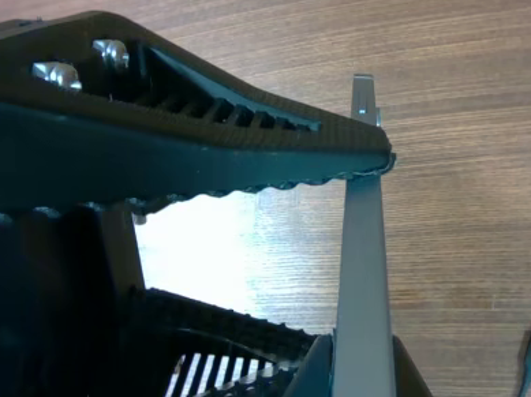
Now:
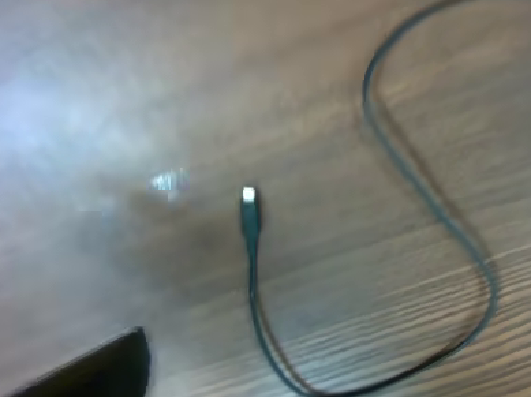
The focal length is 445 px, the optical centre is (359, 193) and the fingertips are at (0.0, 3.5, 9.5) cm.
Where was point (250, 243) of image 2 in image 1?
[526, 374]
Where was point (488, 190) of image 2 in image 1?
out of view
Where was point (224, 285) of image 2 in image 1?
out of view
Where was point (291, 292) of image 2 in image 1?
out of view
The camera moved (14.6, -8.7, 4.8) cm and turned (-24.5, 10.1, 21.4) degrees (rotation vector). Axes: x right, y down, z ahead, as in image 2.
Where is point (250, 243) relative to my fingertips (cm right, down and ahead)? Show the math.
In image 1: (526, 374)
Lens distortion: small
With the camera's turn undone = (526, 374) rotated by (24.5, -10.1, -21.4) degrees = (451, 123)
Disparity in x = 451 − 250 = 201 px
Pixels from centre = 451 − 359 = 92 px
Depth = (focal length × move right − pixels from centre × move ahead) / disparity = (445 × 14.6 − 92 × 4.8) / 201 = (6497 − 441.6) / 201 = 6055.4 / 201 = 30.1 cm
Right of the camera = (x − centre x) × depth / focal length = (250 − 359) × 30.1 / 445 = -7.4 cm
Down from the camera = (y − centre y) × depth / focal length = (243 − 193) × 30.1 / 445 = 3.4 cm
From the fingertips = (right, down, depth) − fingertips = (-7.4, 3.4, 30.1) − (0.0, 3.5, 9.5) = (-7.4, -0.1, 20.6) cm
If I closed now, would that point be between the fingertips? no
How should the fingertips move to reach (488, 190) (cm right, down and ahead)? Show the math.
In image 1: out of view, so can't triangulate
Depth by eye ≈ 28.6 cm
Right of the camera = (x − centre x) × depth / focal length = (488 − 359) × 28.6 / 445 = 8.3 cm
Down from the camera = (y − centre y) × depth / focal length = (190 − 193) × 28.6 / 445 = -0.2 cm
From the fingertips = (right, down, depth) − fingertips = (8.3, -0.2, 28.6) − (0.0, 3.5, 9.5) = (8.3, -3.7, 19.1) cm
If I closed now, would that point be between the fingertips? no
